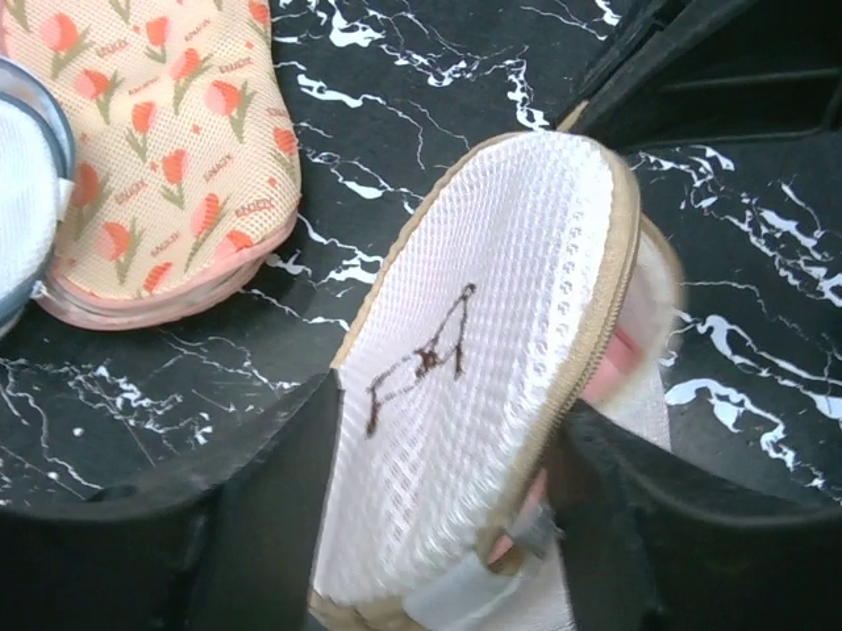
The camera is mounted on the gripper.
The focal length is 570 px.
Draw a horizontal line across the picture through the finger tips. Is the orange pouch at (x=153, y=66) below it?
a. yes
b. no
b. no
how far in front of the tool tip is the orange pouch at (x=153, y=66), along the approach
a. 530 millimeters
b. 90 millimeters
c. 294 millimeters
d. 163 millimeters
c. 294 millimeters
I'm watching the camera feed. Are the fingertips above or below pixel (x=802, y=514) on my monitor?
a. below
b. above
b. above
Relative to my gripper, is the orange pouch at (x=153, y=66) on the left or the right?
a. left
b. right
a. left
